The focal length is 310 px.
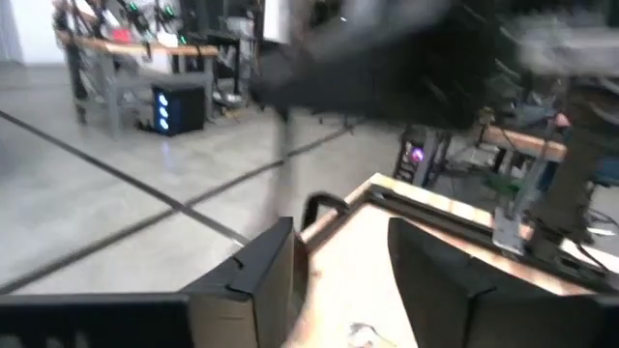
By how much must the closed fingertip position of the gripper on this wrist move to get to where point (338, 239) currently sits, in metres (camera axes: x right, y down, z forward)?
(0.038, 0.100, 0.490)

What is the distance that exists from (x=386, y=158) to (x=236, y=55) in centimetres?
252.5

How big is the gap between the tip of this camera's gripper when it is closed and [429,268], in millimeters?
39

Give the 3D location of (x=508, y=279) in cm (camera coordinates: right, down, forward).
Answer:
(4.0, 2.1, 6.3)

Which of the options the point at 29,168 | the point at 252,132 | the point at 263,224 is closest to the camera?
the point at 263,224

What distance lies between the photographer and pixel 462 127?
117 mm

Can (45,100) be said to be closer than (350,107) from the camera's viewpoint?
No

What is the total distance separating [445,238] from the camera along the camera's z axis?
25.90 inches

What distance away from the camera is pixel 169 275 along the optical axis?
1548 millimetres

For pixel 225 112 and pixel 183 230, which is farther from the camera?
pixel 225 112

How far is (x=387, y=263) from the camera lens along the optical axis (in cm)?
55.8

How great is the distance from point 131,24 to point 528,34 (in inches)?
141.71

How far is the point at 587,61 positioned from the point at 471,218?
72.6cm

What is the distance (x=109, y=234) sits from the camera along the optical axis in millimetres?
1754

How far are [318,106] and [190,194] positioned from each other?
7.651 ft

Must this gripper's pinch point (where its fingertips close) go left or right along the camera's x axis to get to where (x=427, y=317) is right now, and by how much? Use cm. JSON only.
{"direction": "right", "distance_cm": 1.9}

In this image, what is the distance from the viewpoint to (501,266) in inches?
23.37

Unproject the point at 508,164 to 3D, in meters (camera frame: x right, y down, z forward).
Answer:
(1.875, -0.118, 2.983)

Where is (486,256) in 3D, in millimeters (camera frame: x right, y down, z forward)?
(345, 158, 616)

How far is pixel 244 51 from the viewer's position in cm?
431.7

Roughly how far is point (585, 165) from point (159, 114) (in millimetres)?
3299

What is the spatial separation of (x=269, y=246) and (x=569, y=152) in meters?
0.588

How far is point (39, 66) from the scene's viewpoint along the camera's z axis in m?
4.820

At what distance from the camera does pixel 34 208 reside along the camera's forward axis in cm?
186.2

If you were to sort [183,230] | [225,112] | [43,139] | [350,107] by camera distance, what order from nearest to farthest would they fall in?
[350,107], [183,230], [43,139], [225,112]

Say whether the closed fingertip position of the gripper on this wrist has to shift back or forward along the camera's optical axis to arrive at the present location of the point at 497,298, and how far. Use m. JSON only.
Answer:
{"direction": "back", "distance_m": 0.054}

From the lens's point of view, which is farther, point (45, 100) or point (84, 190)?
point (45, 100)
